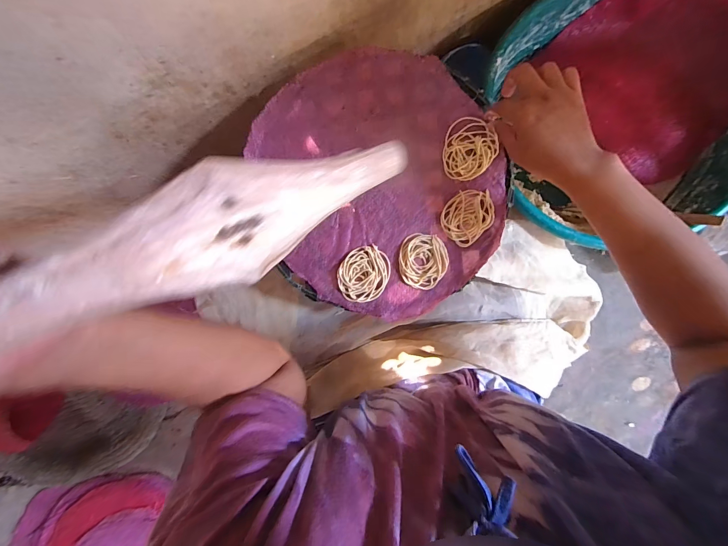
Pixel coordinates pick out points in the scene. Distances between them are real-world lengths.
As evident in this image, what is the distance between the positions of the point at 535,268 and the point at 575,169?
0.23 meters

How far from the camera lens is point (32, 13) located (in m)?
0.29

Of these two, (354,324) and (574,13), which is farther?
(574,13)

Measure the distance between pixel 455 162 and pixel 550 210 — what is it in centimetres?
27.6

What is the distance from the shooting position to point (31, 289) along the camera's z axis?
0.13 m

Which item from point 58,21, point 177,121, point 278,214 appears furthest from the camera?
point 177,121

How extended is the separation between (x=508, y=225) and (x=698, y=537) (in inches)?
16.94

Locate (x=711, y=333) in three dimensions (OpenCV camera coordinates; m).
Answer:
(0.327, 0.057, 0.307)

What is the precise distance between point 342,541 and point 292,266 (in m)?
0.33

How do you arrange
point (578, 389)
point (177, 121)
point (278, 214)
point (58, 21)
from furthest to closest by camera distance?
point (578, 389) → point (177, 121) → point (58, 21) → point (278, 214)

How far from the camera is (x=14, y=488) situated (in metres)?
0.88

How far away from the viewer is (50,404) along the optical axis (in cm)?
85.7

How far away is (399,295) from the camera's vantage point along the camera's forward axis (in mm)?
458

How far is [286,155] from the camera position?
0.46 m

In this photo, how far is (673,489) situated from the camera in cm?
22.8

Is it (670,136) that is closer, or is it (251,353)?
(251,353)

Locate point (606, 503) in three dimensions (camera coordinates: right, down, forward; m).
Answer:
(0.169, 0.161, 0.228)

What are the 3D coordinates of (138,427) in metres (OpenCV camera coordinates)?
(-0.560, 0.384, 0.814)

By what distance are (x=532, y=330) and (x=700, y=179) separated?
0.40 m

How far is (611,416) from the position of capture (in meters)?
0.69

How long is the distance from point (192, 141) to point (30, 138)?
19.6 cm

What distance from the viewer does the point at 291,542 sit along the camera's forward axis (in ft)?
0.62

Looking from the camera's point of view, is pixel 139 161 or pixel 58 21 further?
pixel 139 161
